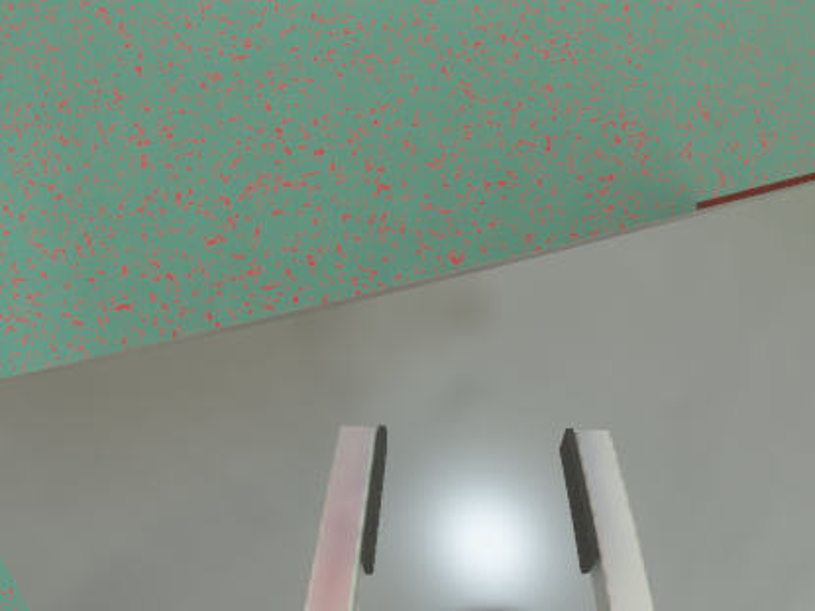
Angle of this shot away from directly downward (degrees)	9
